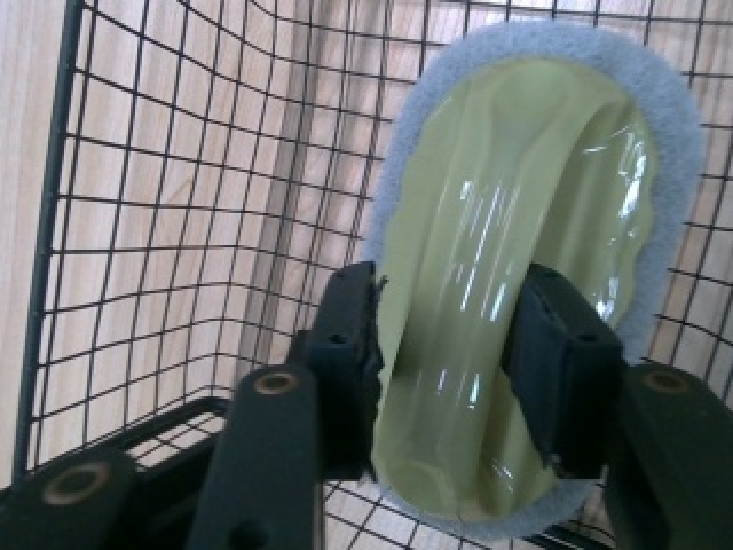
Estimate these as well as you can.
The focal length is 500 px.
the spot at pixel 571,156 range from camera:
89 mm.
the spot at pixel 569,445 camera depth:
75 mm.
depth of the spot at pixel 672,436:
58 mm.
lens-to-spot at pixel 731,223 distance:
130 mm.
